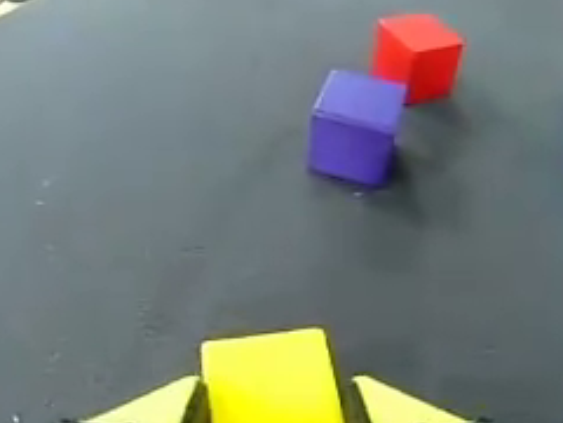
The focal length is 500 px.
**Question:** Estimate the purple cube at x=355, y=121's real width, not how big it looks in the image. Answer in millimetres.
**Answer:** 29

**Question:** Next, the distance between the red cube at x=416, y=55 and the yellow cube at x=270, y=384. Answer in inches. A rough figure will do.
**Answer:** 6

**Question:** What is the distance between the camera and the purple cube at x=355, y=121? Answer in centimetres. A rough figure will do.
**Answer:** 17

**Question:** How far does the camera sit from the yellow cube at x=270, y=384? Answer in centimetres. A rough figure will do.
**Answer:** 11

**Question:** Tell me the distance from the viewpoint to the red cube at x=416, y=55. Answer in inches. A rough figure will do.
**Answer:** 8

